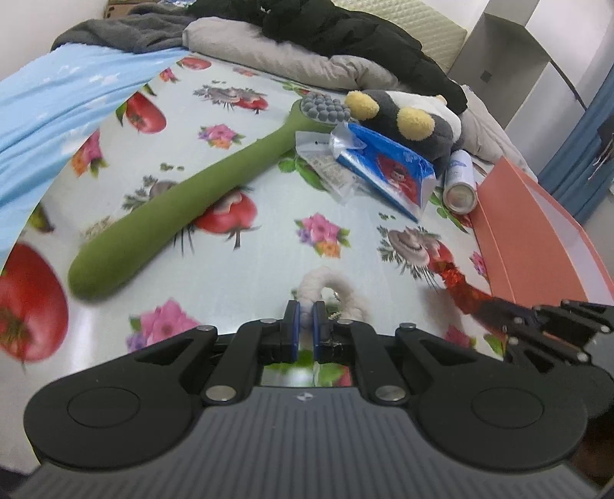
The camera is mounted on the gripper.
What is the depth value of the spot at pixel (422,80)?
568 mm.

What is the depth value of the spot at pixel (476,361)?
66 mm.

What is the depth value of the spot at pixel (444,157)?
474 mm.

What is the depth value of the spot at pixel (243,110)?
394 mm.

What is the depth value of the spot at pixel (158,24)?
532 mm.

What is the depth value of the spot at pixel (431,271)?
306 mm.

